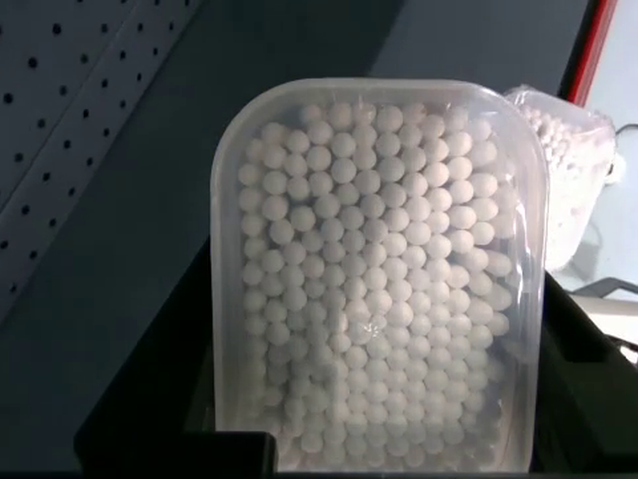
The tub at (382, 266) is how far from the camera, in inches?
3.9 inches
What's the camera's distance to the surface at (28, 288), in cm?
30.4 centimeters
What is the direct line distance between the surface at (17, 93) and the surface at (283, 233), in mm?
235 millimeters
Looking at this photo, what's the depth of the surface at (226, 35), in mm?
349 millimeters
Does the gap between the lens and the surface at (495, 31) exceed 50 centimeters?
no
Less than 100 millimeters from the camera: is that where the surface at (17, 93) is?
no
